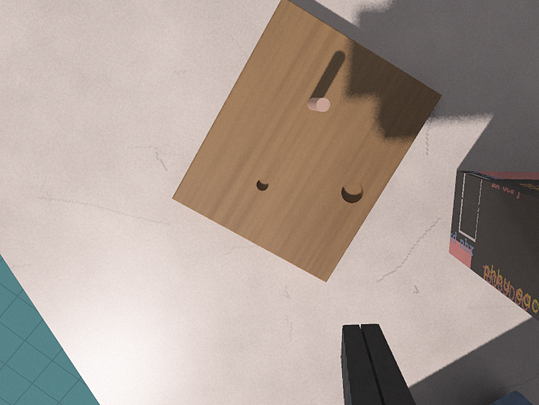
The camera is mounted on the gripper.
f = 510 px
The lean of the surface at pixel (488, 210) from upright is 0°.
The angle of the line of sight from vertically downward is 12°.
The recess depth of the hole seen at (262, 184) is 3 millimetres.
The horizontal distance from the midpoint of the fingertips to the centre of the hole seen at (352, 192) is 26 millimetres.
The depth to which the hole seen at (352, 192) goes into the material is 4 millimetres.
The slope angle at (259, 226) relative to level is 0°.
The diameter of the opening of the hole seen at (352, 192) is 9 millimetres.
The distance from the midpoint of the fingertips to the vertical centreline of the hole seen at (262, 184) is 33 millimetres.
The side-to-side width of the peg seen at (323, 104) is 4 millimetres.
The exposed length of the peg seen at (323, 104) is 26 millimetres.
